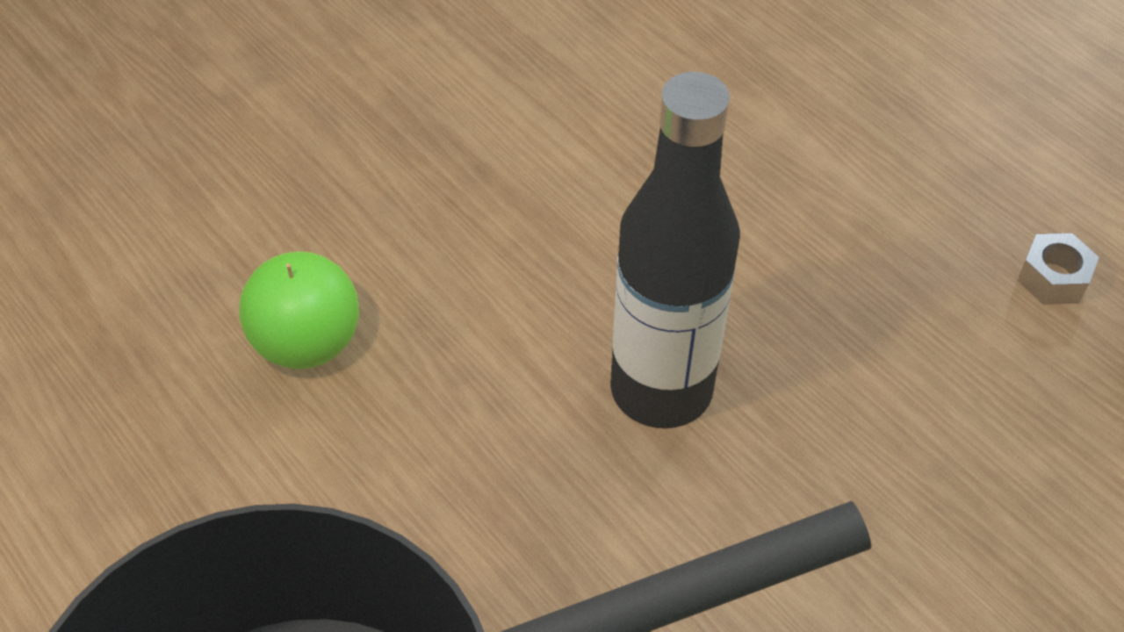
Before the grasp: does the bottle fit within a 14 centimetres grip aperture? True or false?
Answer: true
For a two-finger grasp, how wide is the nut? (in cm) Digits only.
Answer: 3.9
Measure how far the bottle at column 676, row 263 and the nut at column 1064, row 257 are from each other. (in cm) Digits only.
Answer: 31.0
What is the depth value of the nut? (in cm) Digits only.
Answer: 84.2
